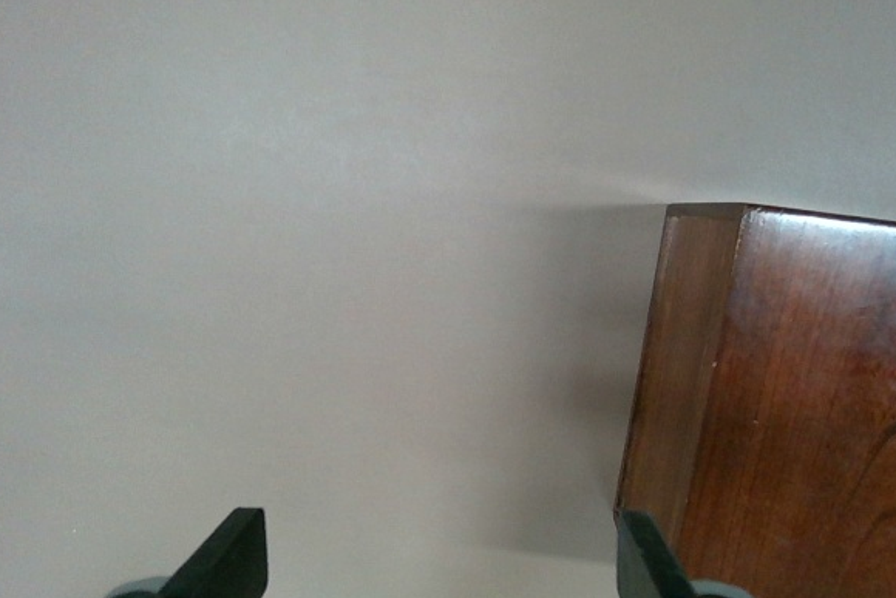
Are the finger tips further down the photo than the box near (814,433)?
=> yes
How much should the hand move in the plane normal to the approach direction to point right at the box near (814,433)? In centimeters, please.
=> right 25.1 centimeters / down 4.5 centimeters
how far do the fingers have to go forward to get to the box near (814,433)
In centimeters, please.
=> 26.1 centimeters
